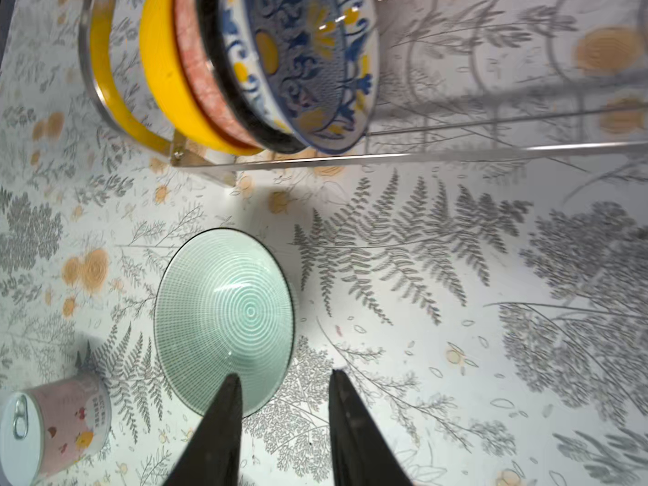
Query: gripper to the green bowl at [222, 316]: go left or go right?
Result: Left.
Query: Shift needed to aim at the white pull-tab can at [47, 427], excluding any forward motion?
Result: Left 20 centimeters, then down 18 centimeters.
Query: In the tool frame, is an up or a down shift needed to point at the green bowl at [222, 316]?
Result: Down.
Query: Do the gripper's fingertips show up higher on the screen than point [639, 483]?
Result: Yes.
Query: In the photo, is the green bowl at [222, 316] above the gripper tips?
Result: Yes.
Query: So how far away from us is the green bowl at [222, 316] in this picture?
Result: 26 centimeters.
